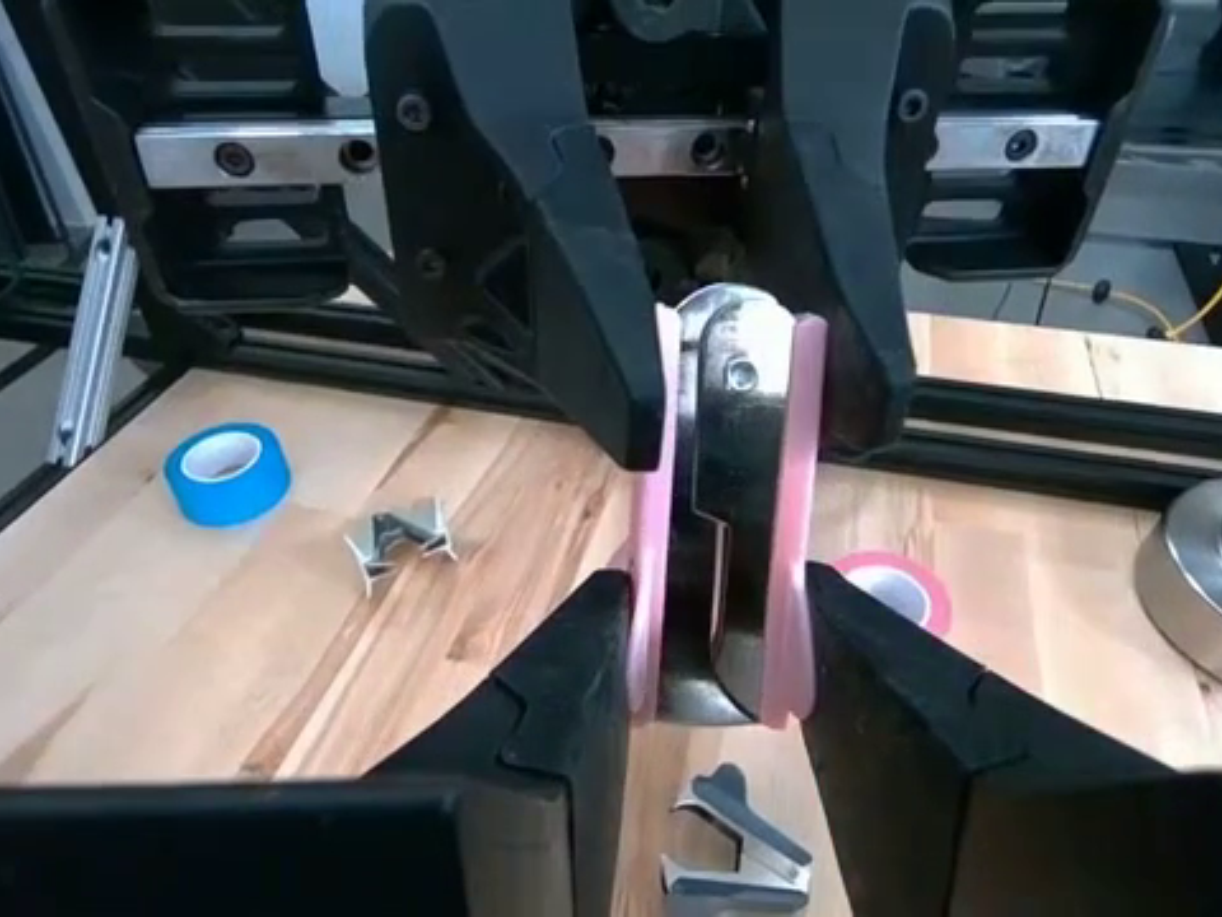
If a robot asked for the item further right, in the camera's view, chose wrongly, which did it take, the pink staple remover or the pink tape roll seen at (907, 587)?
Answer: the pink staple remover
If a sheet slid horizontally across the camera's lens and covered the pink staple remover before the pink tape roll, which side did it come in from, left or right?
Answer: left
